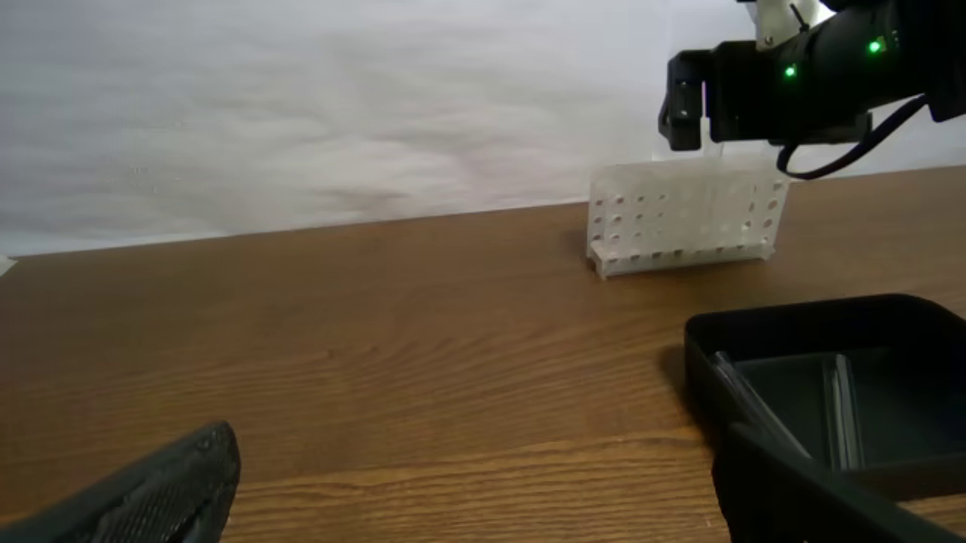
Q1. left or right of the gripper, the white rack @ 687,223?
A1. Right.

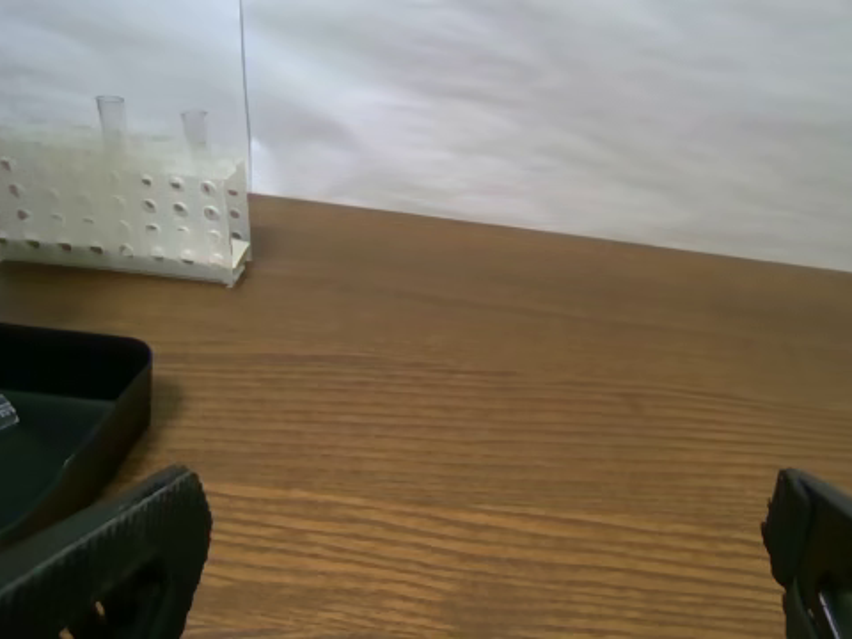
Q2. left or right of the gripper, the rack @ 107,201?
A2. Left.

